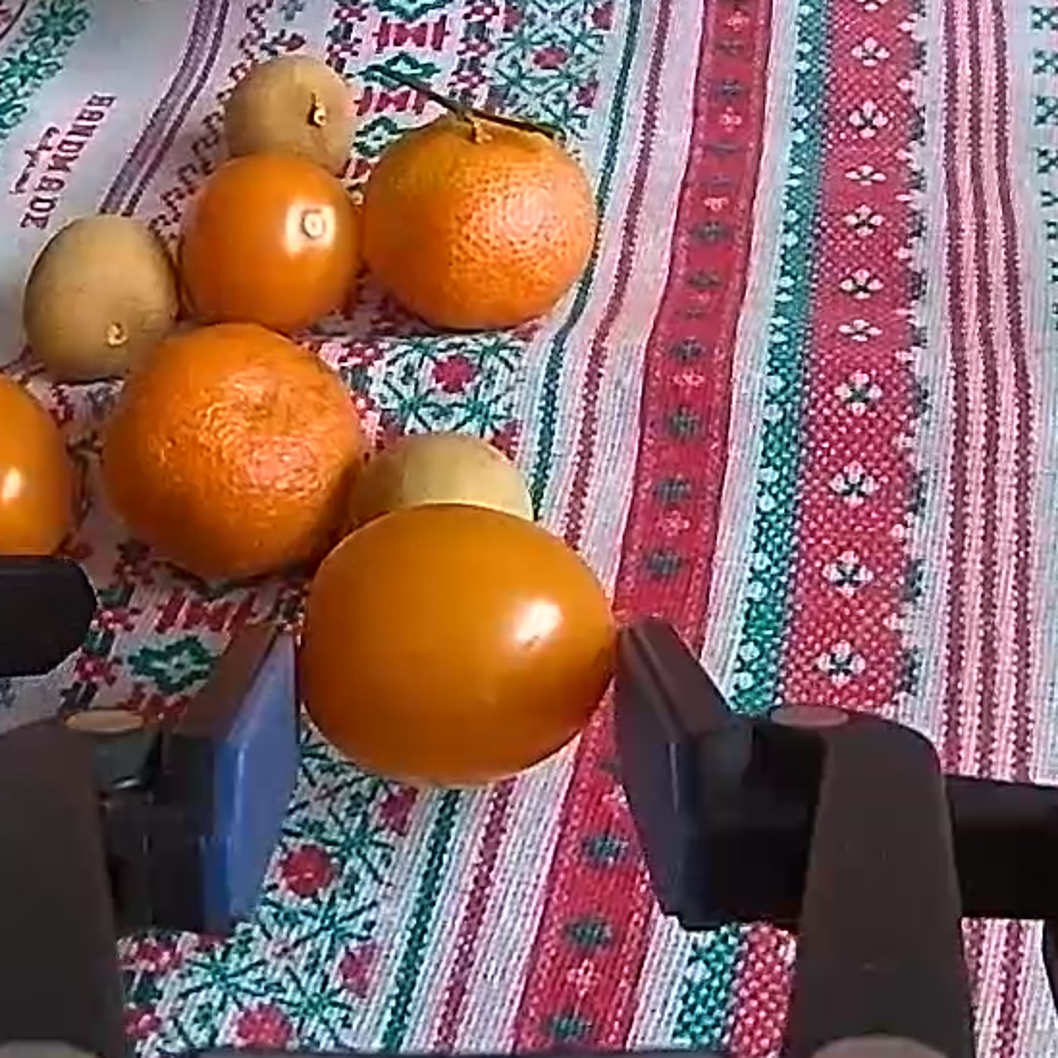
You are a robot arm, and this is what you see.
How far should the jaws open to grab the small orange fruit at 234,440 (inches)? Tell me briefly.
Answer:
1.4 inches
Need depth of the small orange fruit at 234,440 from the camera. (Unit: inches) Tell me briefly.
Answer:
Depth: 7.9 inches.
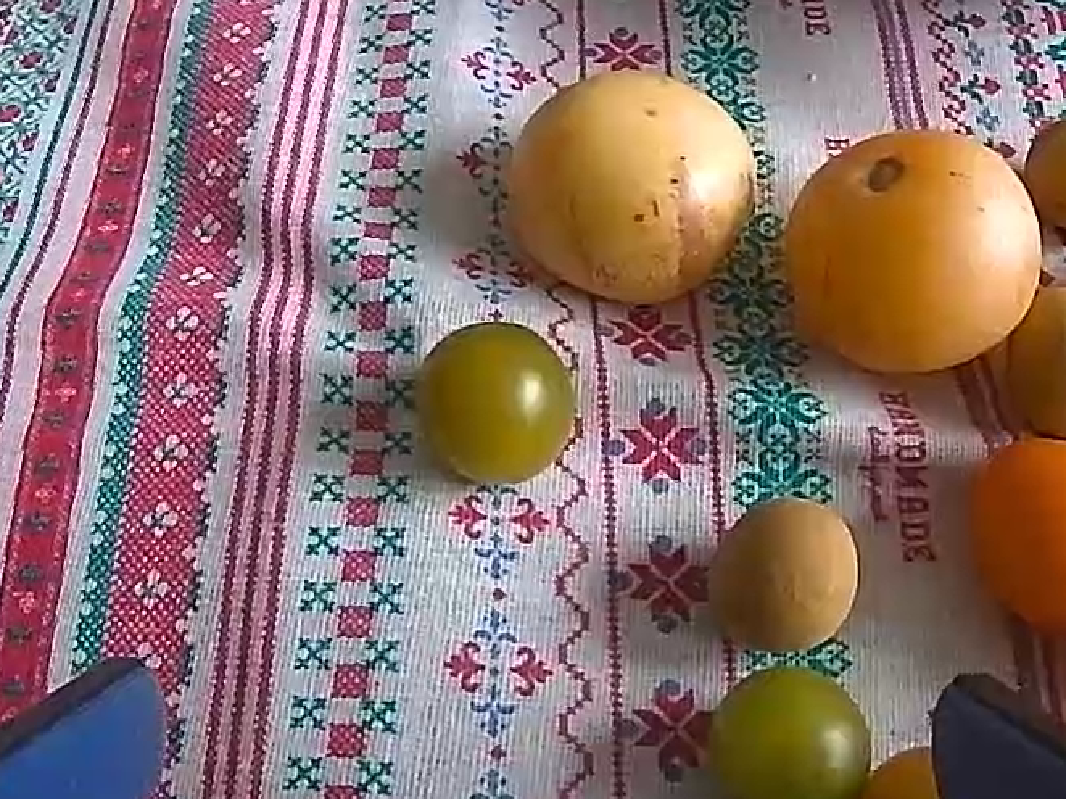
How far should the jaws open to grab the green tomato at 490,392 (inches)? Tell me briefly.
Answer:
1.1 inches
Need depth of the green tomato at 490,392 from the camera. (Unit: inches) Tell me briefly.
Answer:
Depth: 8.3 inches.
